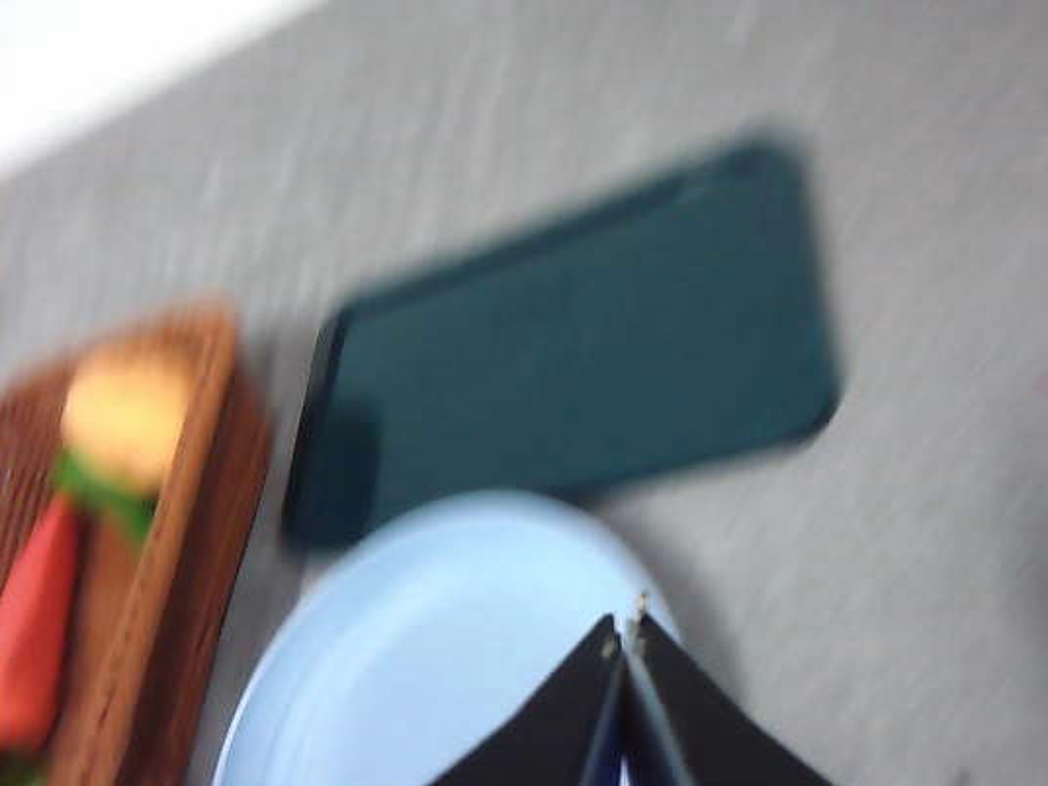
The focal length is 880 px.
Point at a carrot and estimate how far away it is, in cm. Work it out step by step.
Location: (28, 616)
Endpoints: (11, 749), (45, 509)
Span in the image = √((45 − 11)² + (749 − 509)²) = 242 px
Real span ≈ 13.0 cm
Distance = focal length × real span ÷ span in the image = 880 × 13.0 ÷ 242 = 47.3 cm
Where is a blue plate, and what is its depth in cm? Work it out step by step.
Location: (417, 667)
Endpoints: (217, 766), (617, 536)
Span in the image = √((617 − 217)² + (766 − 536)²) = 461 px
Real span ≈ 17.6 cm
Distance = focal length × real span ÷ span in the image = 880 × 17.6 ÷ 461 = 33.6 cm
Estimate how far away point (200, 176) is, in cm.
65.7
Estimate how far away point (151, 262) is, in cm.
62.9
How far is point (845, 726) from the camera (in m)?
0.267
